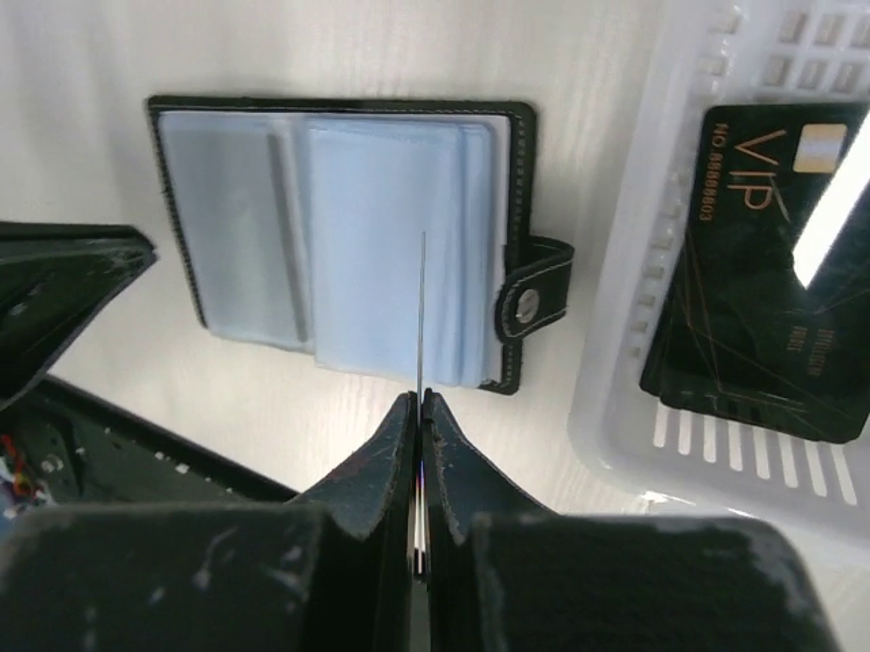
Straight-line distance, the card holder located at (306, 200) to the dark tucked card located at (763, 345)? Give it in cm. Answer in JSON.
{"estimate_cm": 15.6}
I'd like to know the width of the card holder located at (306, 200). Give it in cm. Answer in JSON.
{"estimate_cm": 10.2}
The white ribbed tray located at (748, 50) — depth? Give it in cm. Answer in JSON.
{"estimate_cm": 13.0}
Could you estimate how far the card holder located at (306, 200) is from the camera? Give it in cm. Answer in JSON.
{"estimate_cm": 19.3}
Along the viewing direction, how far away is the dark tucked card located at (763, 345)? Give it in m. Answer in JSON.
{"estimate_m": 0.151}
